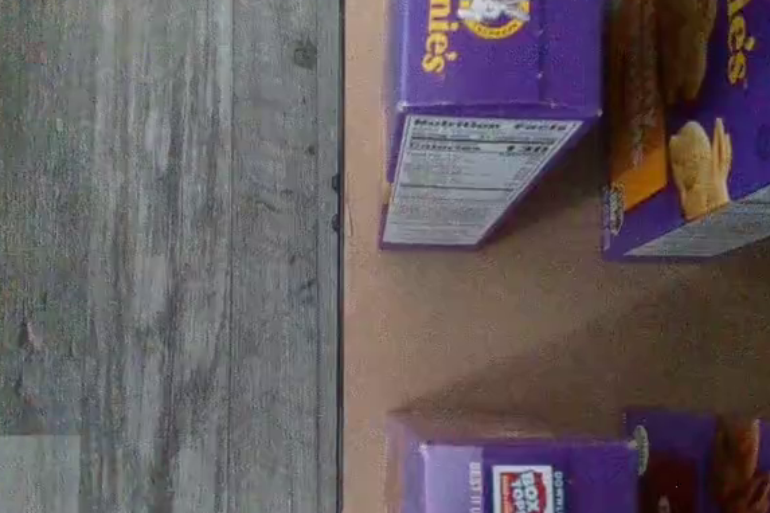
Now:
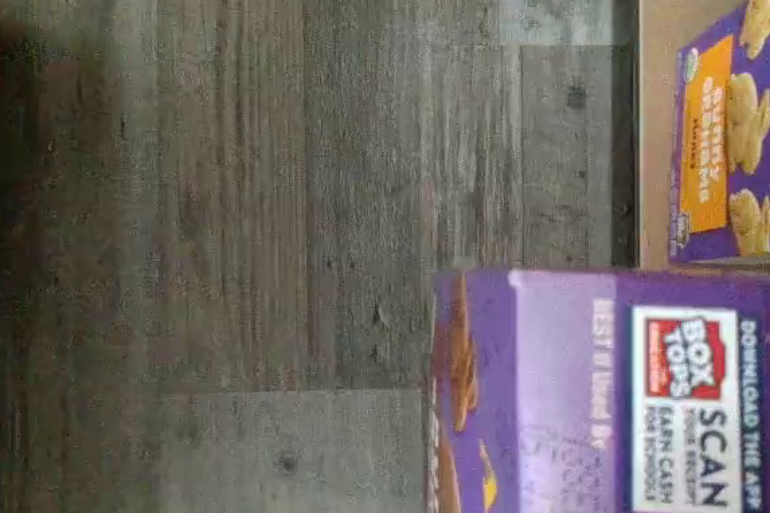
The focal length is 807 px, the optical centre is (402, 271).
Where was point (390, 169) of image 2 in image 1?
[53, 142]
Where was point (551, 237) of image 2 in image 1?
[269, 229]
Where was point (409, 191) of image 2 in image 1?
[77, 170]
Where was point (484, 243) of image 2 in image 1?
[178, 238]
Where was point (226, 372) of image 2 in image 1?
out of view
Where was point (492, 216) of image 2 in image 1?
[191, 203]
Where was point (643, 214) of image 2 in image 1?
[347, 184]
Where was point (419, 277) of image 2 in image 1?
[87, 282]
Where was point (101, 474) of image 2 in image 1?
out of view
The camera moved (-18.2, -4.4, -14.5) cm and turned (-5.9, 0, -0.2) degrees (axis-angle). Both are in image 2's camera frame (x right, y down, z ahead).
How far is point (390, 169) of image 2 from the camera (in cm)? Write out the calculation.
Same point in image 1: (53, 142)
Lens distortion: small
Corrected for the turn = (53, 142) rotated by (5.9, 0, 0.2) degrees = (46, 54)
Shift in x = 46 - 390 = -344 px
Pixels from centre = 46 - 402 = -356 px
Depth = (focal length * move right - pixels from centre * move ahead) / shift = (807 * (-18.2) - (-356) * (-14.5)) / (-344) = (-14687.4 - 5162) / (-344) = -19849.4 / (-344) = 57.7 cm
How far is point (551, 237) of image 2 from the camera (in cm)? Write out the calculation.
Same point in image 1: (269, 229)
Lens distortion: small
Corrected for the turn = (269, 229) rotated by (5.9, 0, 0.2) degrees = (268, 144)
Shift in x = 268 - 551 = -283 px
Pixels from centre = 268 - 402 = -134 px
Depth = (focal length * move right - pixels from centre * move ahead) / shift = (807 * (-18.2) - (-134) * (-14.5)) / (-283) = (-14687.4 - 1943) / (-283) = -16630.4 / (-283) = 58.8 cm
